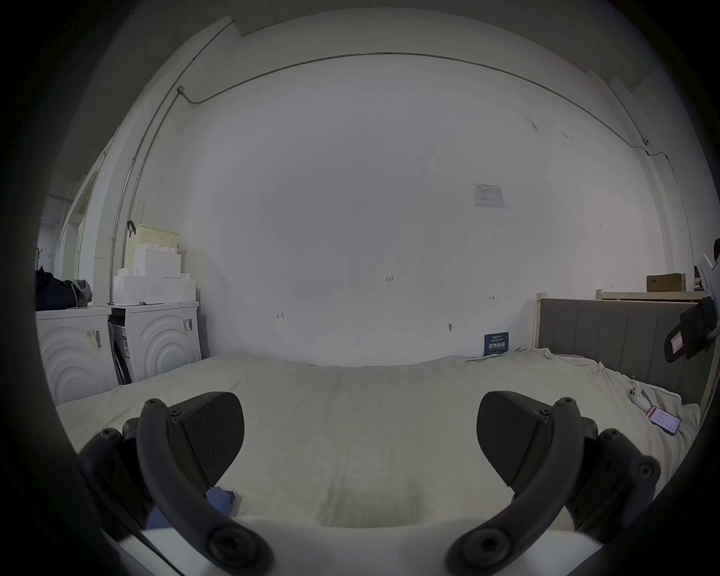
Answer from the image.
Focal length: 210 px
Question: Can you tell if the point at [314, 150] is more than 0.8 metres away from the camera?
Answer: Yes.

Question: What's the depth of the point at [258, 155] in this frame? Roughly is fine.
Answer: About 1.24 metres.

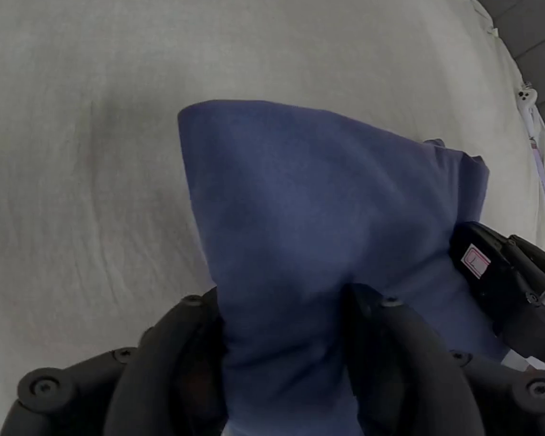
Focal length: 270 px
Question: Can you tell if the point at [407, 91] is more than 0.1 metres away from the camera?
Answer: Yes.

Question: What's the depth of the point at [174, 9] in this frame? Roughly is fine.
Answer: About 0.12 metres.

